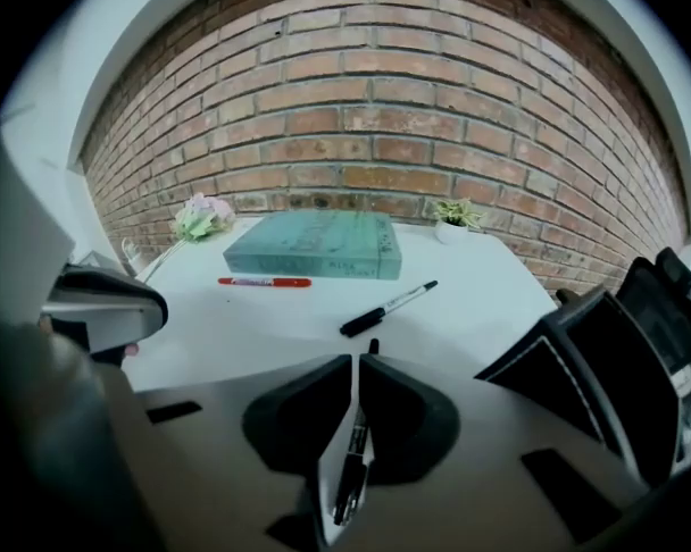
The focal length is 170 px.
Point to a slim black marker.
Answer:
[351,458]

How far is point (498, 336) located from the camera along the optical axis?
5.74 inches

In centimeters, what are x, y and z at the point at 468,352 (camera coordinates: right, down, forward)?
(12.0, 7.7, 13.8)

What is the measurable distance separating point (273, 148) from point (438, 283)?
1.384 feet

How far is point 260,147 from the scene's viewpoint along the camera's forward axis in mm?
313

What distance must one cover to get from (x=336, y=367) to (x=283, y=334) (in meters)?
0.10

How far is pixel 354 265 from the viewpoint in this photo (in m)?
0.21

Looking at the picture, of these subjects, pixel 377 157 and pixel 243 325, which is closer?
pixel 243 325

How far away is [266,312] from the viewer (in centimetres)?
18.5

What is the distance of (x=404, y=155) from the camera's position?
0.935 feet

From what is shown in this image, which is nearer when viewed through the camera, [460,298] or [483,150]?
[460,298]

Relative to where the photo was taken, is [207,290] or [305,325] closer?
[305,325]

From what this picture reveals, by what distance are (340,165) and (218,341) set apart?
365mm

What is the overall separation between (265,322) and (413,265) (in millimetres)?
214

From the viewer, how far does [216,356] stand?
14.2cm

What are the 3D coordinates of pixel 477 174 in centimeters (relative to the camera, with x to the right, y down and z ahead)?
(27.8, -21.5, 27.0)

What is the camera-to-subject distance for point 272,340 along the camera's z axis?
15.9cm

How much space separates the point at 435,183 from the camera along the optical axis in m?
0.31
